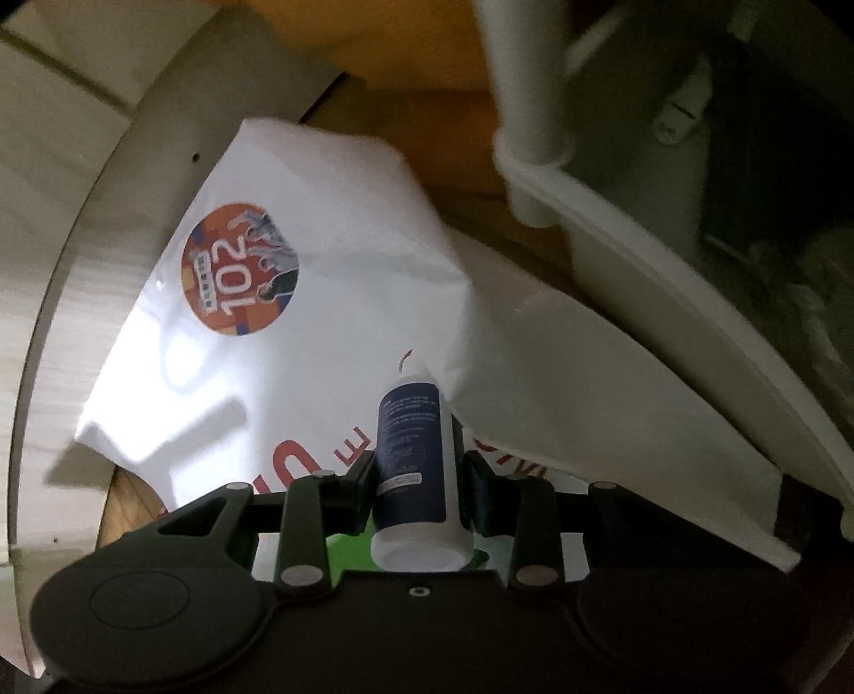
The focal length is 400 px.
In distance from the camera, the white bag at column 256, row 355 compared with the bottle is farther.
Pushing the dark blue label to the white bag at column 256, row 355 moves it, in depth from the camera, farther
To sit at the horizontal centre of the frame, the white bag at column 256, row 355 should move right.
Moving the white bag at column 256, row 355 over to the bottle requires a horizontal shift in the frame to the right.
Moving the white bag at column 256, row 355 over to the dark blue label requires a horizontal shift in the frame to the right.
